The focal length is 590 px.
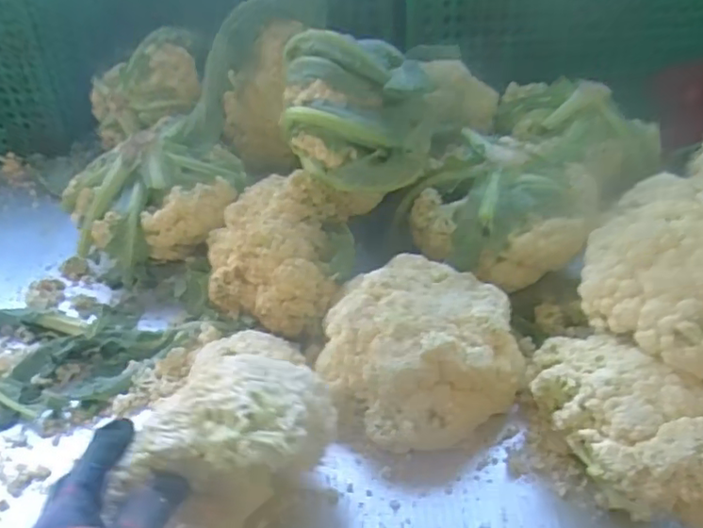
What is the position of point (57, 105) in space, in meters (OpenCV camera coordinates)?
(-0.433, -0.234, 0.873)

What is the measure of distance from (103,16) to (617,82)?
0.728 meters

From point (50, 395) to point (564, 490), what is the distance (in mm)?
476

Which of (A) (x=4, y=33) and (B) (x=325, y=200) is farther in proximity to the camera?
(A) (x=4, y=33)

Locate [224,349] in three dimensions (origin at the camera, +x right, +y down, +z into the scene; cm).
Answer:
(-11.6, 7.8, 54.1)

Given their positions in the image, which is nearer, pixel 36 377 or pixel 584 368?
pixel 584 368

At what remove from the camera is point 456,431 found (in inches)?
19.66

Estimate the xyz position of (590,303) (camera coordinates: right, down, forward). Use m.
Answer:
(0.210, 0.034, 0.520)

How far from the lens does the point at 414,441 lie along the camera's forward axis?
1.631 ft

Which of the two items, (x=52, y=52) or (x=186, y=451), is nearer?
(x=186, y=451)

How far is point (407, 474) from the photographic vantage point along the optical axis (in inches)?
20.09

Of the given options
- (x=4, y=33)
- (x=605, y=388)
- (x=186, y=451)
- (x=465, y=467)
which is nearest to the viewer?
(x=186, y=451)

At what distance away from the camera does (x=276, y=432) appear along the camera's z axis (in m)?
0.384

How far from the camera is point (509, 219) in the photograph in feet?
1.875

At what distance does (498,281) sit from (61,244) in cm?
54.8

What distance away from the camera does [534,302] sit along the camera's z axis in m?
0.629

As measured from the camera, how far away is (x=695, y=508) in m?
0.423

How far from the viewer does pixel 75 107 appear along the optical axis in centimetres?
88.5

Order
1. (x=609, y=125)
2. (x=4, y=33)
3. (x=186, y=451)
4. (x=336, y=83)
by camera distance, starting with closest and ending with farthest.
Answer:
(x=186, y=451) < (x=336, y=83) < (x=609, y=125) < (x=4, y=33)

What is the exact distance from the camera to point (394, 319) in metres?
0.507

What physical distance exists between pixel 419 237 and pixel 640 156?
0.924 feet

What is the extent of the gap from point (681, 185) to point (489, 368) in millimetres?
295

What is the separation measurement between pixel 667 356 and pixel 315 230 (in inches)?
12.93
